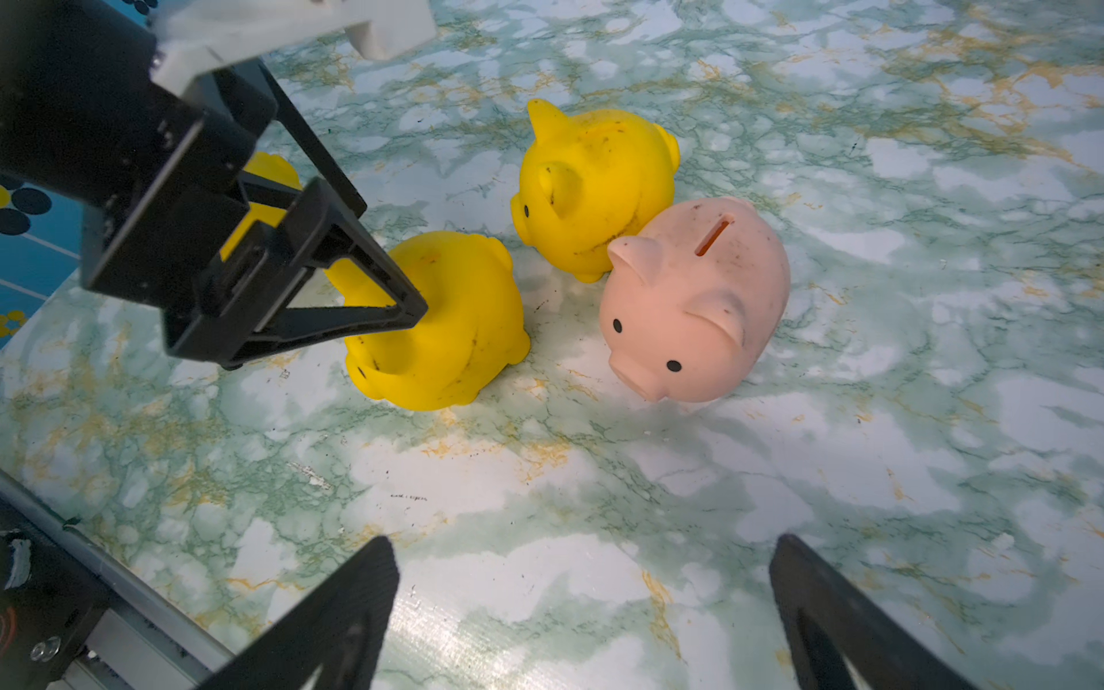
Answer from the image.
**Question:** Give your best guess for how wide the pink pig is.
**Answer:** approx. 9.8 cm

